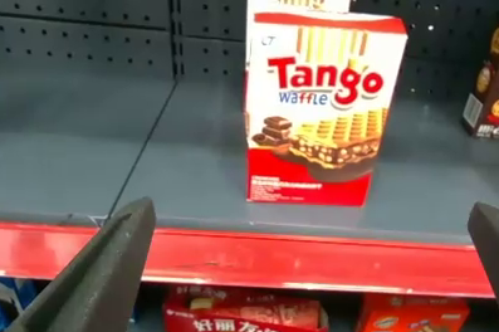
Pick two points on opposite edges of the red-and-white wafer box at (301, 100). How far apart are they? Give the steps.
Actual span ≈ 9.8 cm
Endpoints: (245, 99), (391, 103)
Span in pixels = √((391 - 245)² + (103 - 99)²) = 146 px
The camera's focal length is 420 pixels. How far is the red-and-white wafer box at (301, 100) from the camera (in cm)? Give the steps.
Distance = focal length × actual span / span in pixels = 420 × 9.8 / 146 = 28.2 cm
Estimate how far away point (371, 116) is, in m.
0.286
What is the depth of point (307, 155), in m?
0.301
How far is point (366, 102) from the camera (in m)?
0.279
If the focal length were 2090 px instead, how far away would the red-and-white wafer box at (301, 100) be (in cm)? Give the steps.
Distance = focal length × actual span / span in pixels = 2090 × 9.8 / 146 = 140.3 cm
